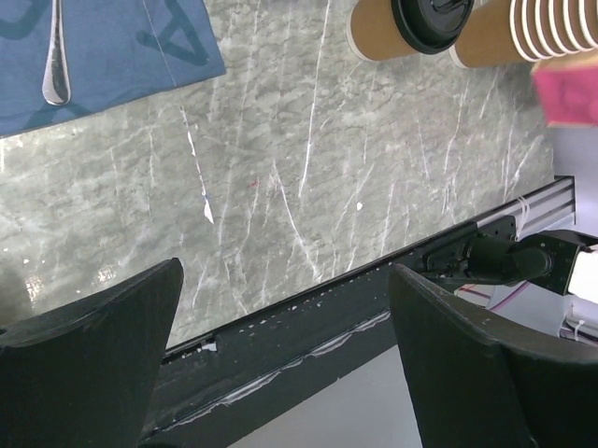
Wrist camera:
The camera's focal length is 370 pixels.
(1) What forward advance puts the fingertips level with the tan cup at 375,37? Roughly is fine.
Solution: ~29 cm
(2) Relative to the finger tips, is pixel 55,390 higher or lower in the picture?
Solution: lower
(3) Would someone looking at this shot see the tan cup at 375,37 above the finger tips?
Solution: yes
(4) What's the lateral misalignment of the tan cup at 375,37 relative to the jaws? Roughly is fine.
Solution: 8 cm right
